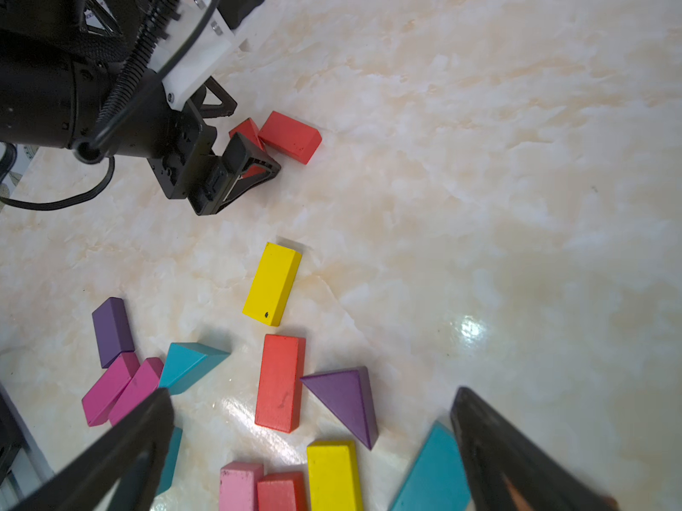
[request] would the yellow brick at x=272, y=283 be more than 47 millimeters across
Answer yes or no.
[reply] No
[request] I need the actual distance from the teal wedge at x=190, y=365 to the yellow brick at x=272, y=283, not the on-screen one.
[reply] About 89 millimeters
[request] I need the actual distance from the orange-red brick at x=281, y=383 to the purple wedge at x=347, y=400, not the on-screen one.
[reply] About 55 millimeters
